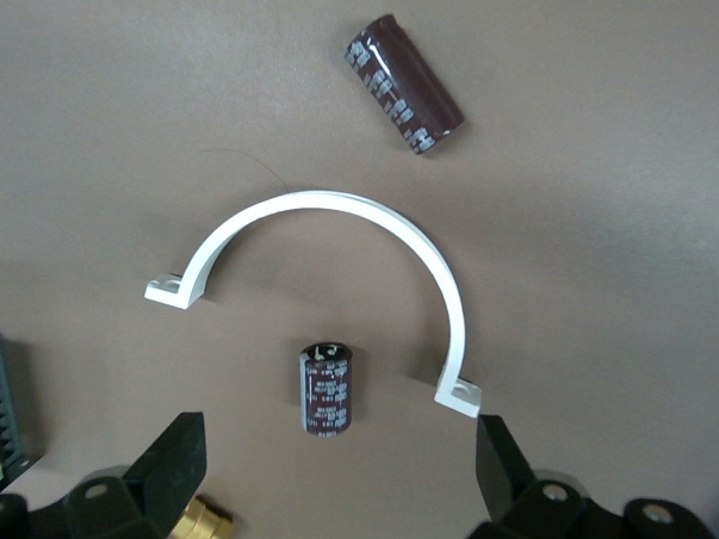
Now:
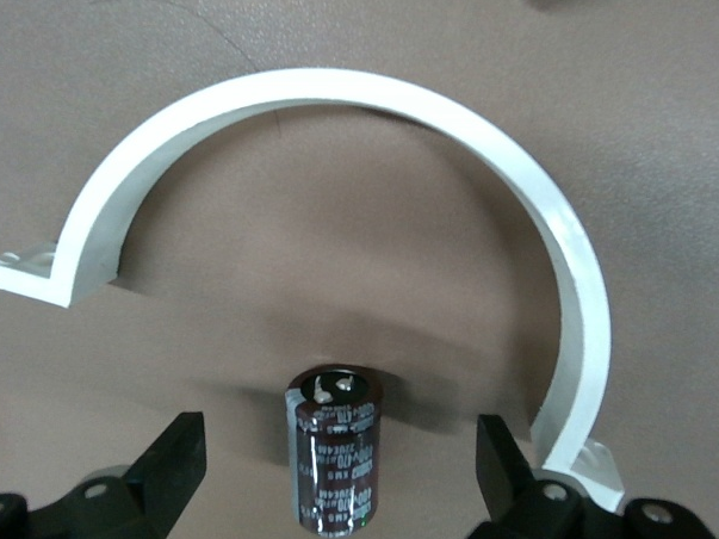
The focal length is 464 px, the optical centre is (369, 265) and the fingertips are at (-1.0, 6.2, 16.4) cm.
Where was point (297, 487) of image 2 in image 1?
[305, 406]
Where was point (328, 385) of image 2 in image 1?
[322, 352]
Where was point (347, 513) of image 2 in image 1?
[333, 421]
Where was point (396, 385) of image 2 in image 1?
[361, 354]
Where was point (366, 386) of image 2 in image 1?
[343, 352]
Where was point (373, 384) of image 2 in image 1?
[347, 351]
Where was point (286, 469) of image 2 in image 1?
[299, 402]
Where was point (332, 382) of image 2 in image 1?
[324, 350]
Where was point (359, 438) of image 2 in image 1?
[339, 378]
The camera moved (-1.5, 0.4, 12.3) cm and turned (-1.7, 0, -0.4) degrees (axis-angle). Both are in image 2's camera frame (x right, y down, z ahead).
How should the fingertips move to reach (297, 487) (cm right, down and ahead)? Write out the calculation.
Match in image 1: (305, 406)
Lens distortion: small
Without the rotation = (305, 406) rotated by (1.7, 0, 0.4) degrees = (305, 391)
Disparity in y = 391 - 487 = -96 px
Pixels from centre = 391 - 265 = 126 px
Depth = (focal length × move down - pixels from centre × move ahead) / disparity = (464 × 0.4 - 126 × 12.3) / (-96) = (185.6 - 1549.8) / (-96) = -1364.2 / (-96) = 14.2 cm
Right of the camera = (x - centre x) × depth / focal length = (297 - 369) × 14.2 / 464 = -2.2 cm
Down from the camera = (y - centre y) × depth / focal length = (487 - 265) × 14.2 / 464 = 6.8 cm
From the fingertips = (right, down, depth) - fingertips = (-2.2, 6.8, 14.2) - (-1.0, 6.2, 16.4) = (-1.2, 0.6, -2.2) cm
Between the fingers? yes
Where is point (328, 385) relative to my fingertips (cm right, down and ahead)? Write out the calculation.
Match in image 1: (322, 352)
Lens distortion: small
Without the rotation = (322, 352) rotated by (1.7, 0, 0.4) degrees = (322, 337)
Disparity in y = 337 - 385 = -48 px
Pixels from centre = 337 - 265 = 72 px
Depth = (focal length × move down - pixels from centre × move ahead) / disparity = (464 × 0.4 - 72 × 12.3) / (-48) = (185.6 - 885.6) / (-48) = -700 / (-48) = 14.6 cm
Right of the camera = (x - centre x) × depth / focal length = (328 - 369) × 14.6 / 464 = -1.3 cm
Down from the camera = (y - centre y) × depth / focal length = (385 - 265) × 14.6 / 464 = 3.8 cm
From the fingertips = (right, down, depth) - fingertips = (-1.3, 3.8, 14.6) - (-1.0, 6.2, 16.4) = (-0.3, -2.4, -1.8) cm
Between the fingers? no
